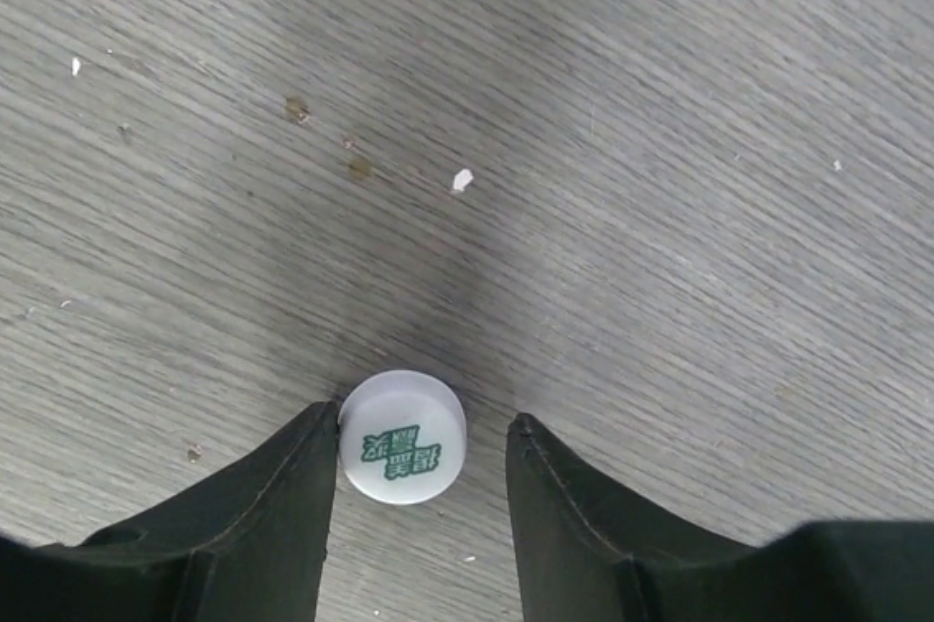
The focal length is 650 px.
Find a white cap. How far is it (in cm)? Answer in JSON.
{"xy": [401, 418], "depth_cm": 14.1}
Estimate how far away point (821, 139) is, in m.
0.137
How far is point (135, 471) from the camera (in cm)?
15.7
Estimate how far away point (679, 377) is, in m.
0.153
